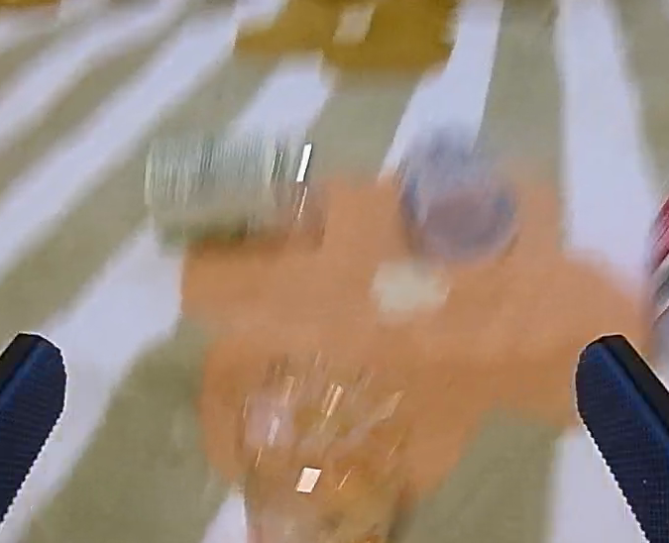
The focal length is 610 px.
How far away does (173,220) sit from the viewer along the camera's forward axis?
0.373 m

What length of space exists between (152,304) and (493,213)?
0.205 metres

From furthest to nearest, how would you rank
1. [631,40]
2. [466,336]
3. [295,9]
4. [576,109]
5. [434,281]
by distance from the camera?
[295,9], [631,40], [576,109], [434,281], [466,336]

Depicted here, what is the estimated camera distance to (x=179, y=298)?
346 millimetres

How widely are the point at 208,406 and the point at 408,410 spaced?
0.095m

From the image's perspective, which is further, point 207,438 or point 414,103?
point 414,103

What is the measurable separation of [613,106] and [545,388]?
12.21 inches

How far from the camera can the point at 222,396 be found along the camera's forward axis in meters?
0.292

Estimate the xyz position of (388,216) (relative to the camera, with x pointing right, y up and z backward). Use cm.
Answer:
(3.5, 3.6, -40.2)

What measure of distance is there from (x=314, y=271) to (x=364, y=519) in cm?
17.5

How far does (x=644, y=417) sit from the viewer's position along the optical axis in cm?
8.5

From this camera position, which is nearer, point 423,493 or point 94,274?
point 423,493

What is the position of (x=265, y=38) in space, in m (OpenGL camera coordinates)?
(-0.076, 0.253, -0.628)

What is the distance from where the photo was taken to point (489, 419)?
0.272 metres

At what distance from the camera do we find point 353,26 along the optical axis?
25.08 inches

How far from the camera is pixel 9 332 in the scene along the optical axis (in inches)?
12.62

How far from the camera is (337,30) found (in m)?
0.632
